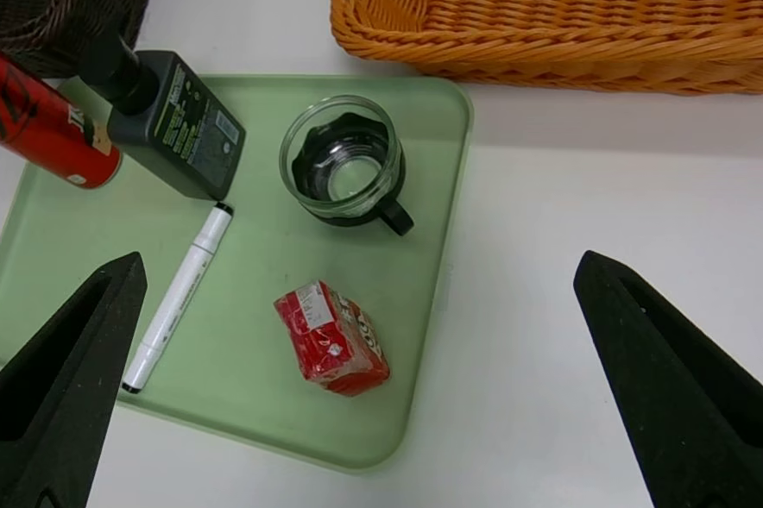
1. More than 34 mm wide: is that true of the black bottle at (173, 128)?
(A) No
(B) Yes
B
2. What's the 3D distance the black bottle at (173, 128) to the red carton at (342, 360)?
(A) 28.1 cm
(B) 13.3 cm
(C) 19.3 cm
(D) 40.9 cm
C
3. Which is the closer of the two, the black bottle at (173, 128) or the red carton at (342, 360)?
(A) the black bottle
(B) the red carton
B
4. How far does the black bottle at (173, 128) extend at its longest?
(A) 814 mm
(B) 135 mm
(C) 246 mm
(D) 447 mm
B
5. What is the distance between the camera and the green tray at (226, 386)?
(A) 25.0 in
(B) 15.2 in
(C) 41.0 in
B
